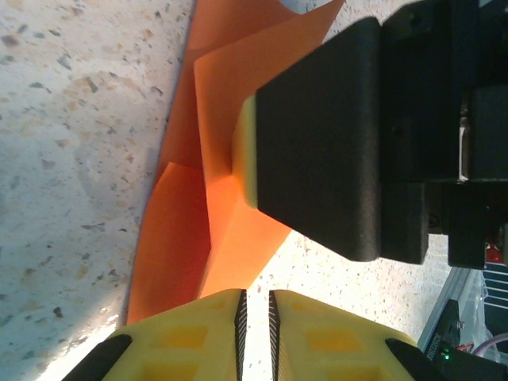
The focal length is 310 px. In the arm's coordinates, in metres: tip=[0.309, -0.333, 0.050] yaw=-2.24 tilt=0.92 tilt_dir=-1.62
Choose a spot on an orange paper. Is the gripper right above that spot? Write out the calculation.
Orange paper: at (205, 244)
Going straight down, the gripper lands at: (186, 278)
Offset right in the image ≈ 0.009 m
Offset up in the image ≈ 0.013 m
Image right, in the arm's axes = (cos(yaw), sin(yaw)) = (cos(-2.24), sin(-2.24)) = (-0.620, -0.784)
Image up, in the arm's axes = (-sin(yaw), cos(yaw)) = (0.784, -0.620)
Move = offset right * image right + offset up * image up = 0.009 * (-0.620, -0.784) + 0.013 * (0.784, -0.620) = (0.005, -0.015) m
Goal = tip + move = (0.309, -0.333) + (0.005, -0.015) = (0.314, -0.348) m
Distance to move = sqrt(0.005^2 + (-0.015)^2) = 0.016 m
Lined up (within 0.02 m)? 0.016 < 0.02, so yes
